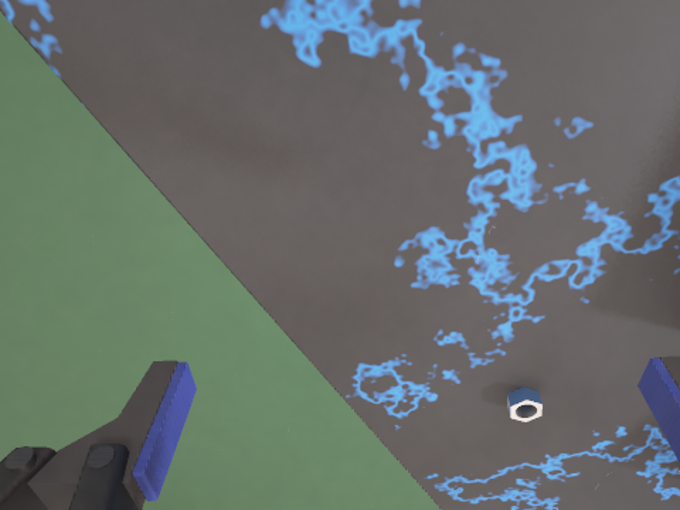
Q1. How far does the camera sit from the nut at (524, 410)?
A1. 20.3 cm

Q2. Now determine: the spot at pixel (250, 493) or the spot at pixel (284, 180), which is farther from the camera?
A2. the spot at pixel (250, 493)

Q3. quick q: the spot at pixel (388, 339) farther from cam than the spot at pixel (465, 61)?
A3. yes

Q4. How far off is the spot at pixel (312, 55) from whoever took this picture?
A4. 13.1 cm

Q5. How far is the spot at pixel (388, 339) located from the nut at (524, 410)?
A5. 6.9 cm

Q6. Guess how far the spot at pixel (390, 77) is from the lens.
A6. 13.2 cm

